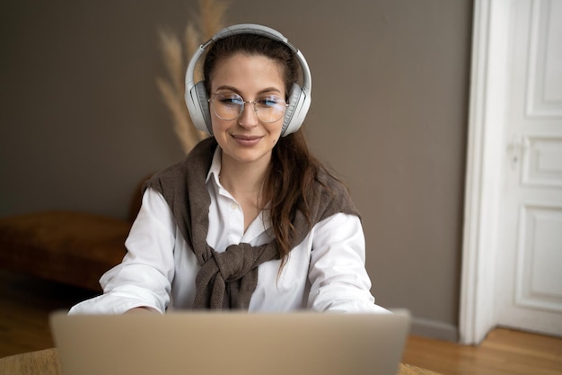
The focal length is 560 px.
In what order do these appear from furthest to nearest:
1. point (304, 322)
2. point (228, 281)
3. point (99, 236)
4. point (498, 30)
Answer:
1. point (99, 236)
2. point (498, 30)
3. point (228, 281)
4. point (304, 322)

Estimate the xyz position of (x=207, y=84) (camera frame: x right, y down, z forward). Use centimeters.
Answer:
(-18, -25, 138)

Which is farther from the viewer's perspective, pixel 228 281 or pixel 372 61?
pixel 372 61

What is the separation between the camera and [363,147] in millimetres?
2881

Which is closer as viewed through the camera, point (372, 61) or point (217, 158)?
point (217, 158)

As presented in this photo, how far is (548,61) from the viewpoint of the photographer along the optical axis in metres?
2.70

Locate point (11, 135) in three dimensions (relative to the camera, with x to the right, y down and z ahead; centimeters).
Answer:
(-216, -42, 448)

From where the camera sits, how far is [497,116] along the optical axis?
2.71 metres

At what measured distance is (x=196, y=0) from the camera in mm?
3342

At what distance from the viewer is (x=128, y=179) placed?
3816 millimetres

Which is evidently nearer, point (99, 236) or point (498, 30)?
point (498, 30)

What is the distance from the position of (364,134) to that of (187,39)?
1106 mm

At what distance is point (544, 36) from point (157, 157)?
2342mm

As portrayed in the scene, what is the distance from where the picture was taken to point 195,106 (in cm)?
131

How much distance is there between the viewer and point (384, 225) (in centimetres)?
287

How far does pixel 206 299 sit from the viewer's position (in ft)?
4.21

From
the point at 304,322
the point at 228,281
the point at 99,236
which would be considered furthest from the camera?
the point at 99,236

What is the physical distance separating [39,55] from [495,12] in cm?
327

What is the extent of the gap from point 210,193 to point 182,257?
17cm

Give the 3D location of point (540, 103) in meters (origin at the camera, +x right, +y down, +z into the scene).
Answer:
(1.27, -0.41, 2.75)

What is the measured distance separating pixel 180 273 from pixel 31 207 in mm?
3518

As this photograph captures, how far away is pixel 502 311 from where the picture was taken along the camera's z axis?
2.93m

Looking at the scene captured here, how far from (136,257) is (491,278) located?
2087 millimetres
